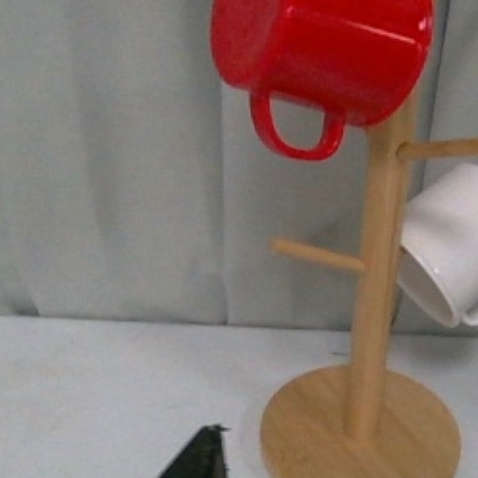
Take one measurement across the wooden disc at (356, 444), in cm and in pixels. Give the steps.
Physical size ≈ 12.2 cm
Opposite edges: (263, 444), (459, 444)
Size in pixels = 459 − 263 = 196 px
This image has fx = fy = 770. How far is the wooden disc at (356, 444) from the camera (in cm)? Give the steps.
Depth = focal length × physical size ÷ size in pixels = 770 × 12.2 ÷ 196 = 47.9 cm
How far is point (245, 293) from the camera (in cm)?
54.8
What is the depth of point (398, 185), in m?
0.375
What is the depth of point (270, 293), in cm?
54.8
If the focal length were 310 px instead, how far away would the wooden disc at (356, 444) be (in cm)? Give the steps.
Depth = focal length × physical size ÷ size in pixels = 310 × 12.2 ÷ 196 = 19.3 cm
